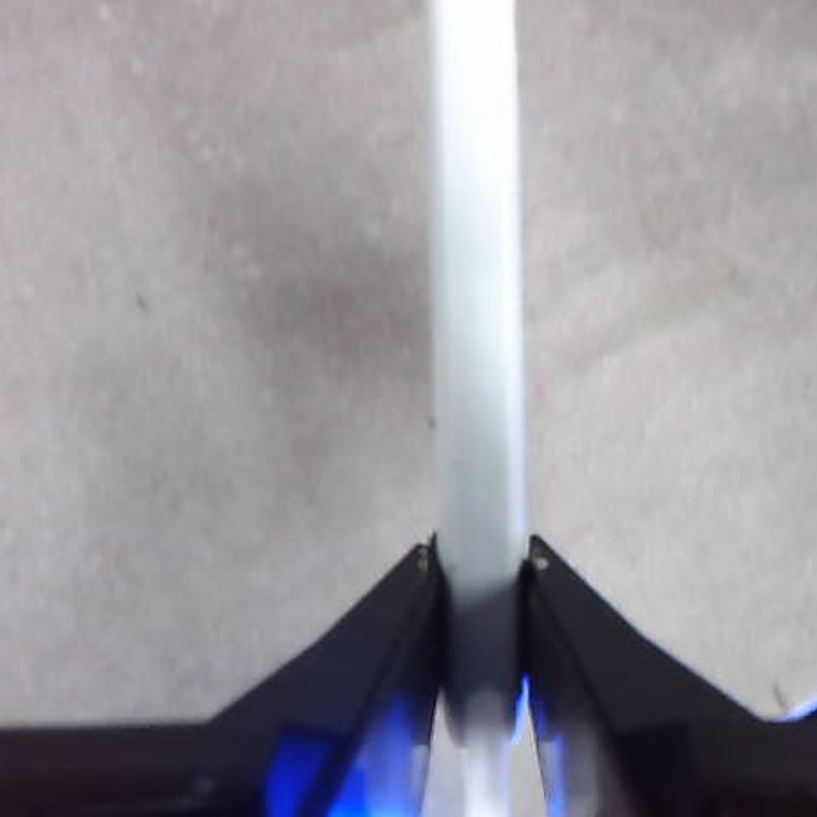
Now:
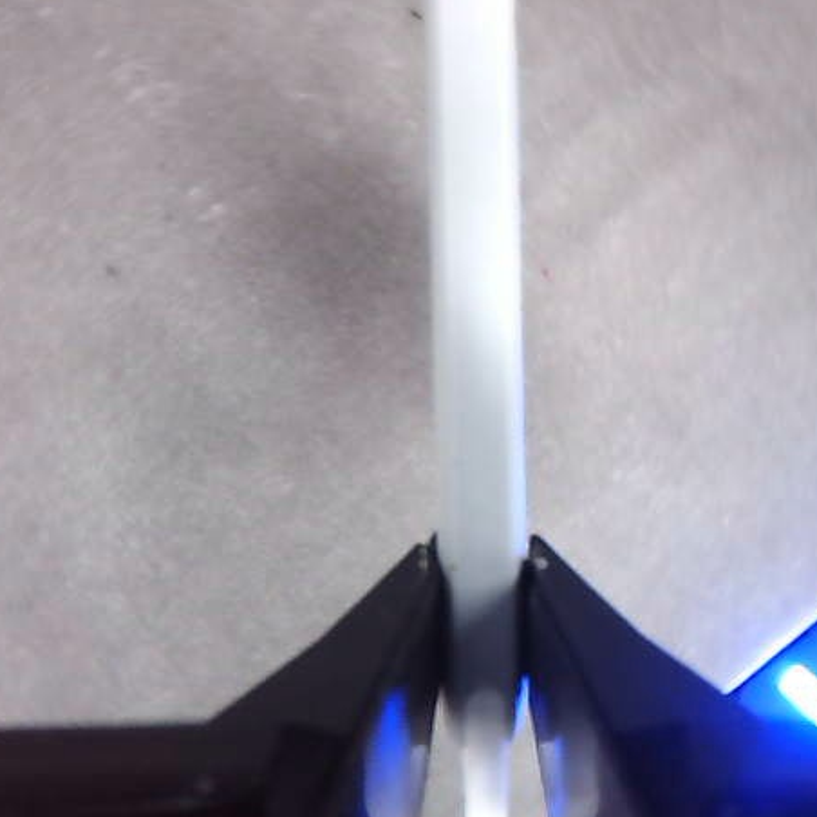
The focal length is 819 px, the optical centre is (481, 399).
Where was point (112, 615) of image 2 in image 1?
[56, 628]
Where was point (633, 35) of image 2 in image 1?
[654, 206]
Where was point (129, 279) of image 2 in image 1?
[156, 313]
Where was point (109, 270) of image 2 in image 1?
[139, 300]
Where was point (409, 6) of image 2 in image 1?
hidden
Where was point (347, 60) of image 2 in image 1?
[402, 169]
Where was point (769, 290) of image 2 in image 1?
[732, 450]
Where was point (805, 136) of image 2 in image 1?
[784, 325]
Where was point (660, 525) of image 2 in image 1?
hidden
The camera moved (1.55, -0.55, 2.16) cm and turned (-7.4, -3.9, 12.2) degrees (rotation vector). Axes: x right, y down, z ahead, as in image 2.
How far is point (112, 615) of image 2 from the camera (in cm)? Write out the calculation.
Same point in image 1: (56, 628)
Lens distortion: small
Without the rotation = (56, 628) rotated by (7.4, 3.9, -12.2) degrees = (179, 586)
Disparity in x = 179 - 112 = 67 px
Pixels from centre = 179 - 481 = -302 px
Depth = (focal length × move right - pixels from centre × move ahead) / disparity = (819 × 1.55 - (-302) × 2.16) / 67 = (1269.45 - (-652.32)) / 67 = 1921.77 / 67 = 28.7 cm
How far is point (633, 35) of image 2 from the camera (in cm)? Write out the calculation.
Same point in image 1: (654, 206)
Lens distortion: small
Without the rotation = (654, 206) rotated by (7.4, 3.9, -12.2) degrees = (662, 46)
Disparity in x = 662 - 633 = 29 px
Pixels from centre = 662 - 481 = 181 px
Depth = (focal length × move right - pixels from centre × move ahead) / disparity = (819 × 1.55 - 181 × 2.16) / 29 = (1269.45 - 390.96) / 29 = 878.49 / 29 = 30.3 cm
